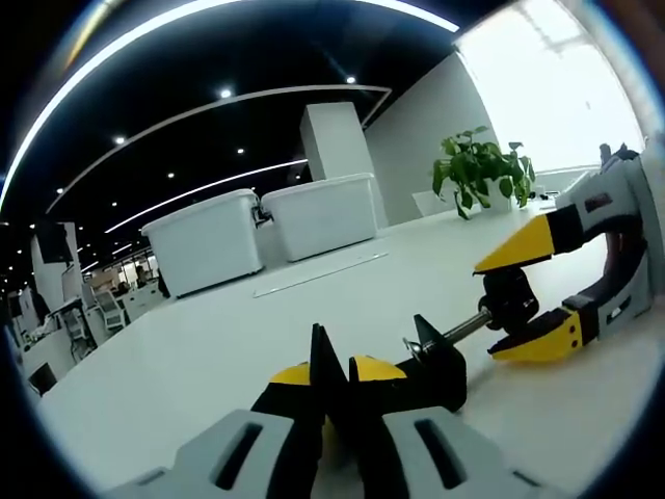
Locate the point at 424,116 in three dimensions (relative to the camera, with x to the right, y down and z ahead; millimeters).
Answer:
(1138, -1825, 2383)

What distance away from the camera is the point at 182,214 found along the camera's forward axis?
1.806ft

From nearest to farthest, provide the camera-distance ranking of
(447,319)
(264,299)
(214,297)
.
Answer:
(447,319) < (264,299) < (214,297)

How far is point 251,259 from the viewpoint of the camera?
2.185ft

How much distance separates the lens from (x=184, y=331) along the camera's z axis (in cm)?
27.7

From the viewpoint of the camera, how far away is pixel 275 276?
56.6 centimetres

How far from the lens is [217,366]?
0.534 ft

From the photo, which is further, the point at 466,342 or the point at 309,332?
the point at 309,332

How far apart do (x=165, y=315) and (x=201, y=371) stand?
0.404 meters

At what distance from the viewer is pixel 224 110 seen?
2245 mm

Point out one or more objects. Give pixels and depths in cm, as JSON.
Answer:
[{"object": "white worktop", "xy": [208, 353], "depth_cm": 19.0}, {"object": "round knob", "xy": [508, 295], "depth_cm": 8.2}, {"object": "leafy green plant", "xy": [479, 165], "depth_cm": 57.1}]

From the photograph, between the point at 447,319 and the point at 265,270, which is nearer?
the point at 447,319

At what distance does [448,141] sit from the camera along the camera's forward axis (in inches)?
26.50

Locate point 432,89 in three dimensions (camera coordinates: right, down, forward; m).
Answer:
(1.189, -2.082, 2.044)

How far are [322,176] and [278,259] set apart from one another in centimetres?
224.6

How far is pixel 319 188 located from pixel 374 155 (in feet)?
11.616

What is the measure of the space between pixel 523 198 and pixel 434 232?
0.397 m

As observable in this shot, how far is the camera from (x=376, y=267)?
0.383 m
